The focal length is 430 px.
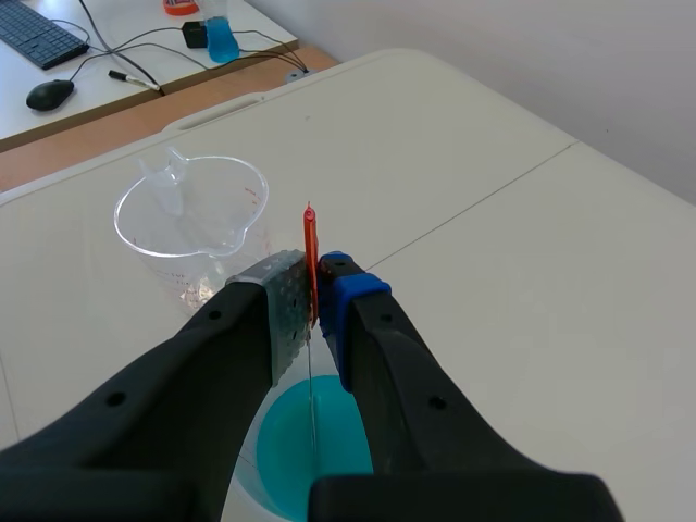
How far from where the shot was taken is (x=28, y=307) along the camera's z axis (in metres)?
0.323

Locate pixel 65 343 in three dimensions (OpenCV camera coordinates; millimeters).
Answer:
(-209, 62, 305)

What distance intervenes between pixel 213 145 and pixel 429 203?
0.750 ft

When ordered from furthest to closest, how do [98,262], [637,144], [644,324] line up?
[637,144], [98,262], [644,324]

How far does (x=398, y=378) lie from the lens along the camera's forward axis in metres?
0.071

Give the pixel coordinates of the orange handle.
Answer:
[312,243]

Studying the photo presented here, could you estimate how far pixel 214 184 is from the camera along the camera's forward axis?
30.7 centimetres

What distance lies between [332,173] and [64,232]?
0.244 meters

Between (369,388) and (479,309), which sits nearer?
(369,388)

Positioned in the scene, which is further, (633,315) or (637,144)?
(637,144)

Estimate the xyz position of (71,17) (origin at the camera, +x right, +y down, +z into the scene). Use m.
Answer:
(-0.730, -0.621, 1.083)

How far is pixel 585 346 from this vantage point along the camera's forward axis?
1.004 ft

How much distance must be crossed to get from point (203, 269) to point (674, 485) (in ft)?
1.018

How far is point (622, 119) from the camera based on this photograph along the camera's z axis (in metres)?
0.540

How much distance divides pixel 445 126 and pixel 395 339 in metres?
0.421

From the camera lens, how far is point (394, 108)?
0.482 m

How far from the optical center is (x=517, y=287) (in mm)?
337

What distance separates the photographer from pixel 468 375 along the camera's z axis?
294mm
